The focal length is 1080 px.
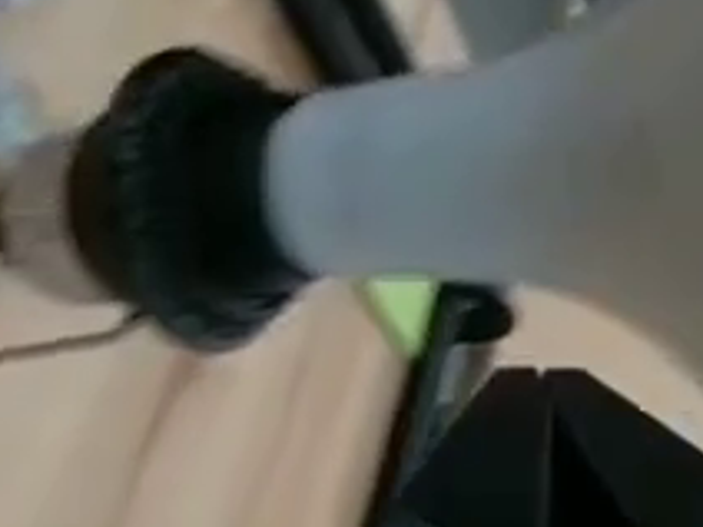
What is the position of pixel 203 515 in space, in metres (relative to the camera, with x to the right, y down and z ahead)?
(-0.064, 0.111, 0.482)

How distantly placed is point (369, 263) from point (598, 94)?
5.7 cm

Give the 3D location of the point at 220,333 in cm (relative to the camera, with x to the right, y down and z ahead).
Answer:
(-2.5, 1.4, 21.5)

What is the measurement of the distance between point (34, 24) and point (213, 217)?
0.255 meters

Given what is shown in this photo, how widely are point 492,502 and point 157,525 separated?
0.405 meters

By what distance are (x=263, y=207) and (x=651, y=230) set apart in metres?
0.076

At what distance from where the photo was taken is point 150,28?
1.583 ft

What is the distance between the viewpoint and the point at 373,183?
18.6 cm

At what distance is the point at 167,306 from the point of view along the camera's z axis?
0.205 m

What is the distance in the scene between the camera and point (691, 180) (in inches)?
5.66

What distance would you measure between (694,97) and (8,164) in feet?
1.046

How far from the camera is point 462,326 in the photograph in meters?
0.714

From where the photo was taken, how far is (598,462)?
0.080 m

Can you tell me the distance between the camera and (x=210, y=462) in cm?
49.0

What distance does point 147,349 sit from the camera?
46.0 centimetres

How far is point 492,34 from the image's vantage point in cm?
275.4

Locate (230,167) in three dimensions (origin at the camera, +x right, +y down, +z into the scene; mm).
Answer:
(-22, -18, 201)
